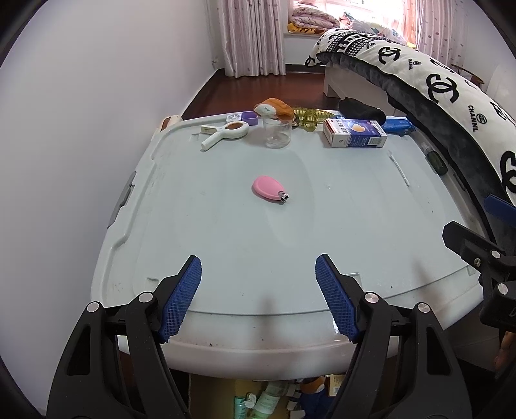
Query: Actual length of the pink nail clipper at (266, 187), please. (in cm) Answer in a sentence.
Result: The estimated length of the pink nail clipper at (266, 187) is 5 centimetres.
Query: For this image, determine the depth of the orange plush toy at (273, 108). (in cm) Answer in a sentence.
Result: Along the camera's viewing axis, the orange plush toy at (273, 108) is 28 centimetres out.
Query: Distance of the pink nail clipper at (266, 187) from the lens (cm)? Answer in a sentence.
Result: The range from the camera to the pink nail clipper at (266, 187) is 27 centimetres.
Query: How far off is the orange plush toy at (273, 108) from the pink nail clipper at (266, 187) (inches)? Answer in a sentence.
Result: Going straight from the pink nail clipper at (266, 187) to the orange plush toy at (273, 108) covers 5 inches.
